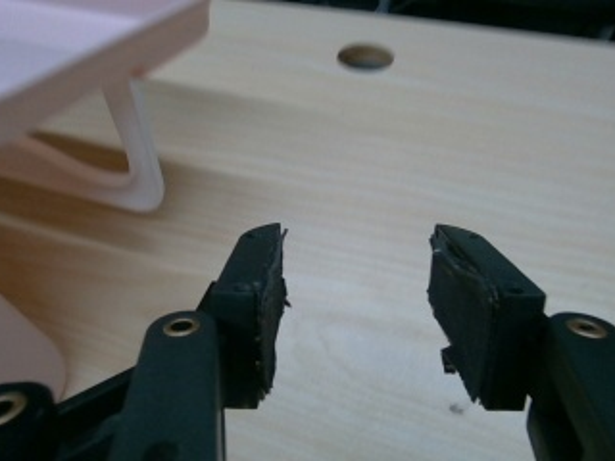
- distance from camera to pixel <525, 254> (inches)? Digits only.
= 8.9
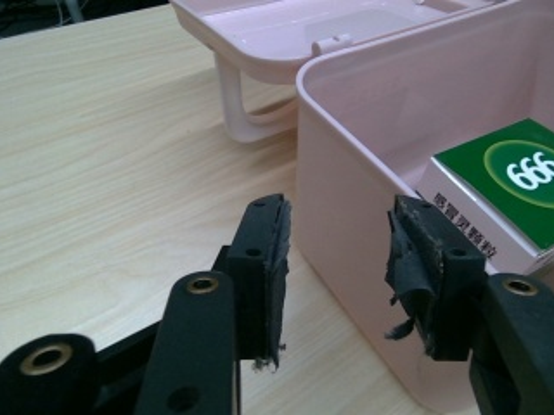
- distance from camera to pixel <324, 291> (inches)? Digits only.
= 9.4
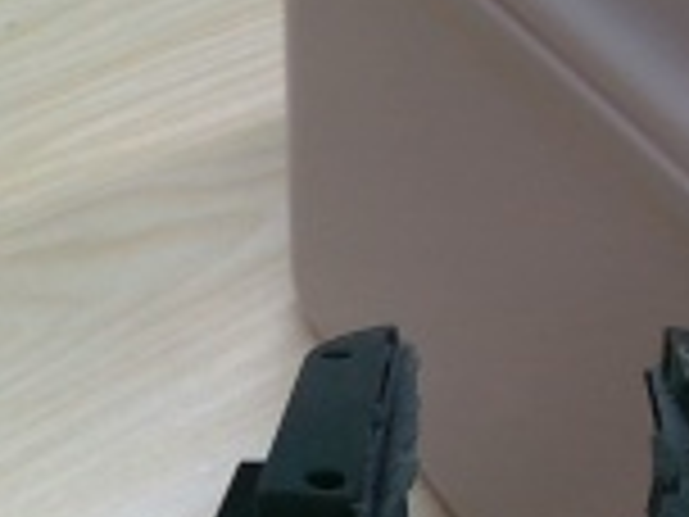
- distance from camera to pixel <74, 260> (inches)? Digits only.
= 10.5
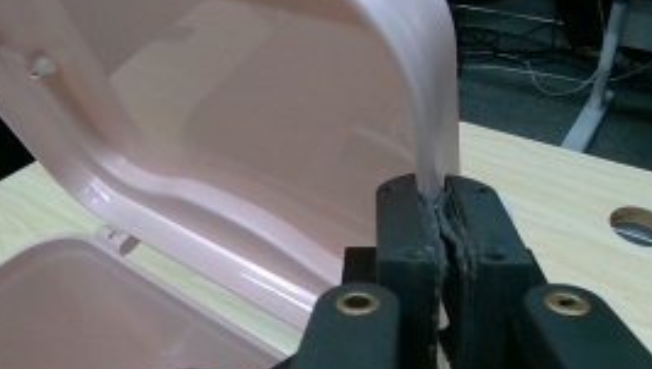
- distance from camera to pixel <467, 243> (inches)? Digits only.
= 3.2
